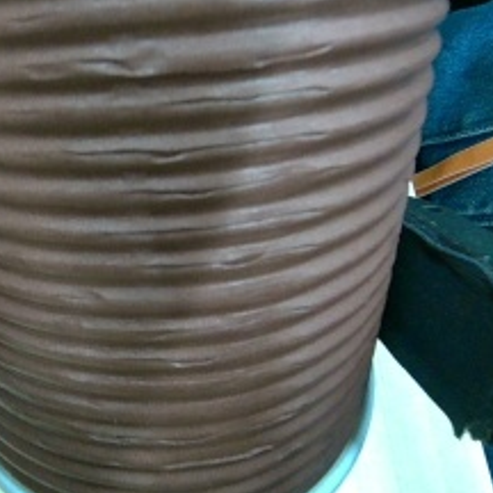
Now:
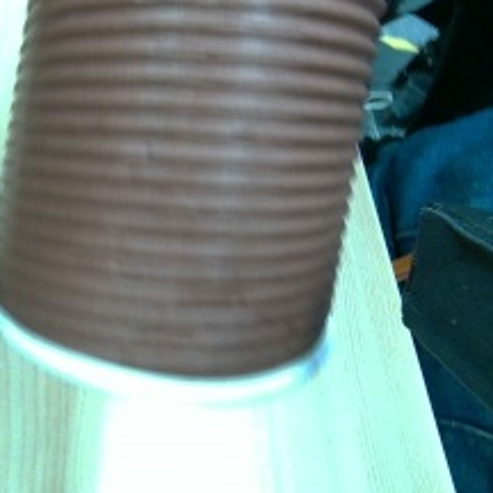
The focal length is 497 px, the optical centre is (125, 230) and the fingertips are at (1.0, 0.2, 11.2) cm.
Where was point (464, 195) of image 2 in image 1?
out of view
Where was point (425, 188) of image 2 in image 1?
[453, 87]
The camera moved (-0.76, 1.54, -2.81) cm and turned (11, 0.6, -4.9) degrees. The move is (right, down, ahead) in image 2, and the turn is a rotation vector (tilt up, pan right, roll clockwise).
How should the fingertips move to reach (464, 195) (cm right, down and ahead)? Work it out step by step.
Same point in image 1: out of view, so can't triangulate
Estimated depth ≈ 26.8 cm
Right of the camera ≈ 18.4 cm
Down from the camera ≈ -2.0 cm
From the fingertips = (right, down, depth) - fingertips = (18.4, -2.0, 26.8) - (1.0, 0.2, 11.2) = (17.4, -2.2, 15.6) cm
If I closed now, would that point be between the fingertips? no
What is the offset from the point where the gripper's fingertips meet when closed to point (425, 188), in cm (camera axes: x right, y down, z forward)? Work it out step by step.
Same point in image 1: (453, 87)
Lens distortion: small
Corrected for the turn = (453, 87) rotated by (-11, -0.6, 4.9) degrees = (442, 213)
Disparity in y = 213 - 188 = 25 px
Pixels from centre = 213 - 230 = -17 px
Depth = (focal length × move down - pixels from centre × move ahead) / disparity = (497 × 1.54 - (-17) × (-2.81)) / 25 = (765.38 - 47.77) / 25 = 717.61 / 25 = 28.7 cm
Right of the camera ≈ 17.5 cm
Down from the camera ≈ -2.5 cm
From the fingertips = (right, down, depth) - fingertips = (17.5, -2.5, 28.7) - (1.0, 0.2, 11.2) = (16.5, -2.7, 17.5) cm
If I closed now, would that point be between the fingertips? no
